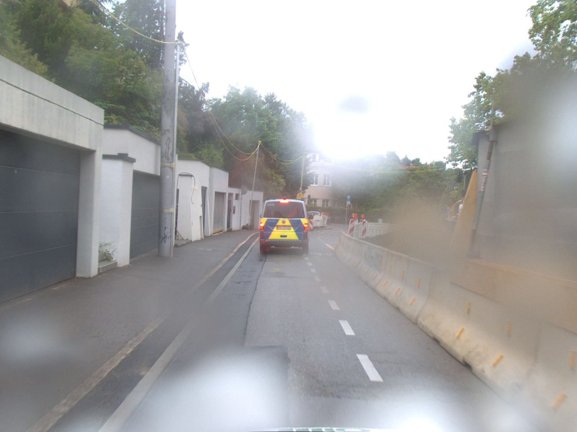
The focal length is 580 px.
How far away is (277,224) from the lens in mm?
20718

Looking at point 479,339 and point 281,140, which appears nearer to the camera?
point 479,339

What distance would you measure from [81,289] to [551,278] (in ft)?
24.6

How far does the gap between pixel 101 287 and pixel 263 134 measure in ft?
135

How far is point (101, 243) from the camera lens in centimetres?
1243

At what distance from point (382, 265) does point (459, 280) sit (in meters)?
5.19

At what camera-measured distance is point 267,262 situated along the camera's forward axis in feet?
56.0

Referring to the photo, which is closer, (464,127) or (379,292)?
(379,292)

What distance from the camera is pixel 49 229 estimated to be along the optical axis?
9626mm

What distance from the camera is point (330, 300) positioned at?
10.0 m

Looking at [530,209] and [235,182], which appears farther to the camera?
[235,182]

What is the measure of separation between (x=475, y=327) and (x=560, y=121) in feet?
7.37

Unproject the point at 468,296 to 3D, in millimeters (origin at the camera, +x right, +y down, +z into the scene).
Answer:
(2095, 893, 6755)

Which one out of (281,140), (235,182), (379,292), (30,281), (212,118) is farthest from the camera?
(281,140)

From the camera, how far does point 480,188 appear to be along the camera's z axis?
764 centimetres

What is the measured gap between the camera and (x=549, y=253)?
5673 mm

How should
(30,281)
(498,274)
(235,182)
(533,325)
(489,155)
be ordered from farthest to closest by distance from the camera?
(235,182) > (30,281) > (489,155) > (498,274) > (533,325)

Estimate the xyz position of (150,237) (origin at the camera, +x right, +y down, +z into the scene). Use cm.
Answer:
(-418, 62, 1773)

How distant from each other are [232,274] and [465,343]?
7.80 m

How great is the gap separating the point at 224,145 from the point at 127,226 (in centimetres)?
2765

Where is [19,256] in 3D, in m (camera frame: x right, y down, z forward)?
(-3.95, 0.57, 8.58)

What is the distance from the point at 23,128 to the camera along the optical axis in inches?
314

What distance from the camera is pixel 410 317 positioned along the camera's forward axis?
8526 millimetres
